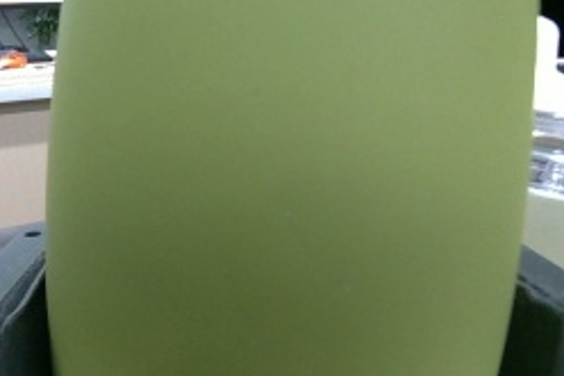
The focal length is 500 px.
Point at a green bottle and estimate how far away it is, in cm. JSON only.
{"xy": [292, 101], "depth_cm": 4.9}
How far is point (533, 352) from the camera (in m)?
0.072
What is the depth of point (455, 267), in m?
0.055
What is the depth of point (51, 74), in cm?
128.5
